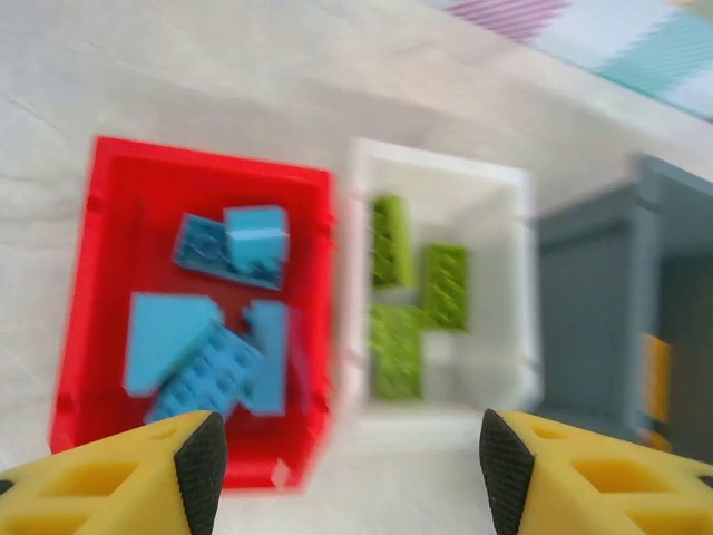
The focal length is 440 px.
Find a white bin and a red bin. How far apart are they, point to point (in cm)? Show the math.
White bin: pixel (440, 162), depth ≈ 26.6 cm
Red bin: pixel (212, 156), depth ≈ 22.2 cm
Offset across the image ≈ 12.6 cm
Depth offset = 26.6 − 22.2 = 4.4 cm
Straight-line distance = √(offset across the image² + depth offset²) = √(12.6² + 4.4²) = 13.3 cm
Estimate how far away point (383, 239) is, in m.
0.299
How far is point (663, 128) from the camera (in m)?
0.457
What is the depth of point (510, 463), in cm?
7.7
